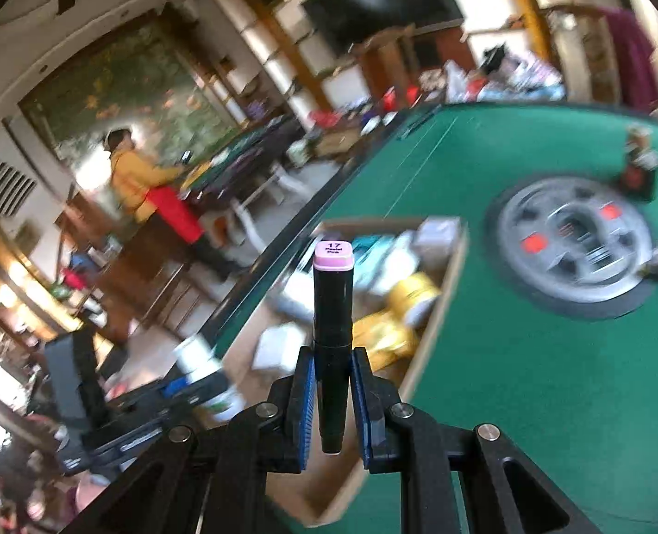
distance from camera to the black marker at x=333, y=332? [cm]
The camera is 10 centimetres from the black marker at x=333, y=332.

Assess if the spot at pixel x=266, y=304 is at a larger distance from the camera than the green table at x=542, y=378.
yes

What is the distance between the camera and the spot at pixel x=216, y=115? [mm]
Its depth is about 2802 millimetres.

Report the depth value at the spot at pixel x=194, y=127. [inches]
105 inches or so.

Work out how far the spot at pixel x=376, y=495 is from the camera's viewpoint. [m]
That's 0.16 metres.

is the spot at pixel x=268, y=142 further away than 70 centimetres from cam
yes

